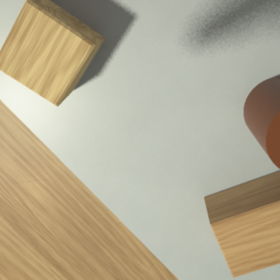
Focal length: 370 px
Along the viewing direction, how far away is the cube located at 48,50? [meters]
0.180 meters
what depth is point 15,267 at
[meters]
0.276 meters
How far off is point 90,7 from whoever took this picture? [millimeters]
207 millimeters
